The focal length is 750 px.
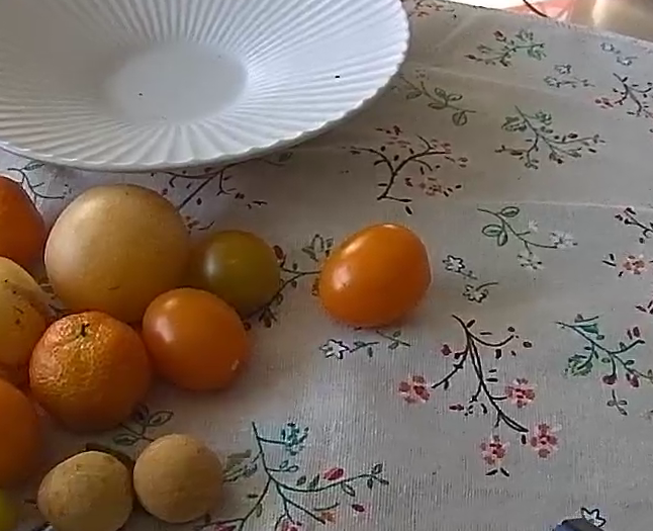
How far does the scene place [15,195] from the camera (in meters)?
0.254

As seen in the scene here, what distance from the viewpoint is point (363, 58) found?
316 mm

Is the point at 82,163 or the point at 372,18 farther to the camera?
the point at 372,18

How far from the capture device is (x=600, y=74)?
387 mm

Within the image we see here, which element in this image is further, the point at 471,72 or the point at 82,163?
the point at 471,72

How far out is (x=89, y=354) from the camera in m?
0.213

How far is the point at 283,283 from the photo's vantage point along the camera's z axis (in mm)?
266

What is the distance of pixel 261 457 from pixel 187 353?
1.52 inches

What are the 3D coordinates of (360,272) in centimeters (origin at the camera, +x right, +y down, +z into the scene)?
(1.1, 0.2, 24.1)

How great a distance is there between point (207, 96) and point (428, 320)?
0.155m

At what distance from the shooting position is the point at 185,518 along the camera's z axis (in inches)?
7.79

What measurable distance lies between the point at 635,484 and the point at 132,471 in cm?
15.5

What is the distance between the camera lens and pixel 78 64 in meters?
0.341

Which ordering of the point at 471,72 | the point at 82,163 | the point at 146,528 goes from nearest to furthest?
the point at 146,528 < the point at 82,163 < the point at 471,72

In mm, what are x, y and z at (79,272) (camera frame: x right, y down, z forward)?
(-80, 1, 236)

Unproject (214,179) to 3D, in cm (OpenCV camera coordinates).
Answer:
(-4.4, -3.5, 29.9)

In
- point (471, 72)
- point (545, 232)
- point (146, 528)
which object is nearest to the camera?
point (146, 528)

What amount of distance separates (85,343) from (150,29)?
0.694 ft

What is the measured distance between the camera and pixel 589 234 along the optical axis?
29.8cm

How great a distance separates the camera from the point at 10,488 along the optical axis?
20.2 centimetres

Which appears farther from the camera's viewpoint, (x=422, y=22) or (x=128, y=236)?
(x=422, y=22)

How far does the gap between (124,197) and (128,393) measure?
0.069m

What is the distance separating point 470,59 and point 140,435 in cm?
26.3
